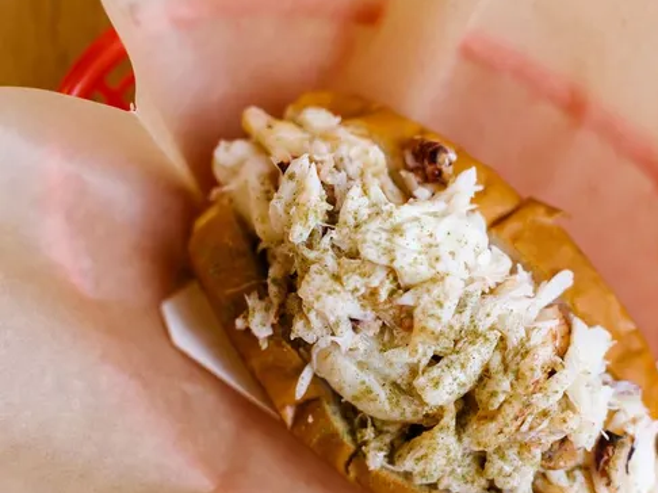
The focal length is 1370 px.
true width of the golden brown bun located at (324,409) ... 8.4 centimeters.
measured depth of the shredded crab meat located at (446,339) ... 33.1 centimeters.
